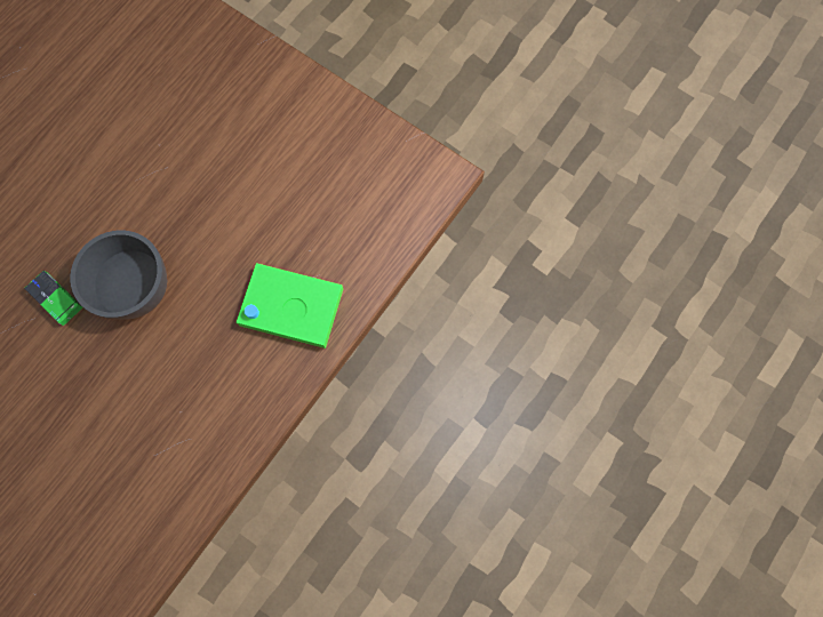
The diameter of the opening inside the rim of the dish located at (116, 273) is 8 cm.
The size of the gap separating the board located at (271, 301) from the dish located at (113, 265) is 8 cm.
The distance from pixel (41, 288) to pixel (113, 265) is 7 cm.
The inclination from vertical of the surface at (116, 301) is 90 deg.
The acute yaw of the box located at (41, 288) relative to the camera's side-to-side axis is 42 deg.
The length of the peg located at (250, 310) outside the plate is 1 cm.
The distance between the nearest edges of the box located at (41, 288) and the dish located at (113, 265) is 1 cm.
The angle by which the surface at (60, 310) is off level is 1 deg.
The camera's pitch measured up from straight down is 15 deg.
